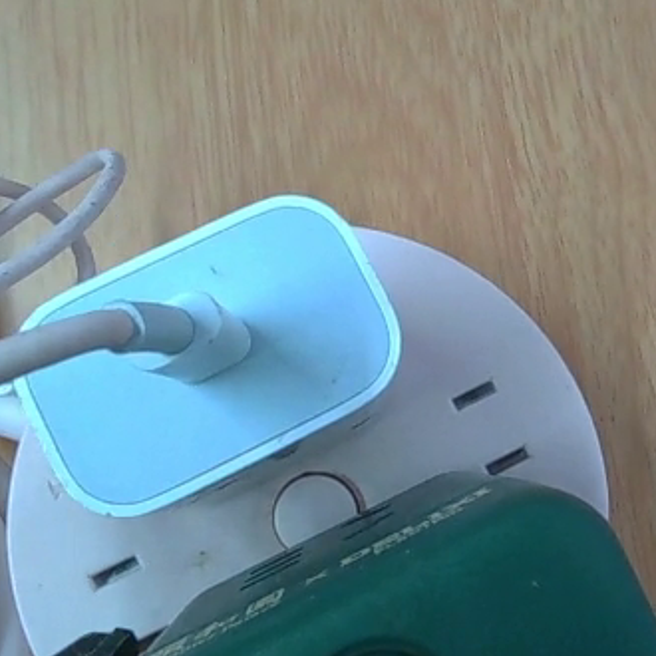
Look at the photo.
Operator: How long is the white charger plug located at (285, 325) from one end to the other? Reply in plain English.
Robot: About 4.8 cm.
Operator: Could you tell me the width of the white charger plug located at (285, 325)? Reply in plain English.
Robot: I'd say 3.2 cm.
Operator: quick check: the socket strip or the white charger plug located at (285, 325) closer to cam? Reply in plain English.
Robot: The white charger plug, I think.
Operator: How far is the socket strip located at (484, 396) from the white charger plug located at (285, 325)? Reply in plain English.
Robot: Close to 5.4 cm.
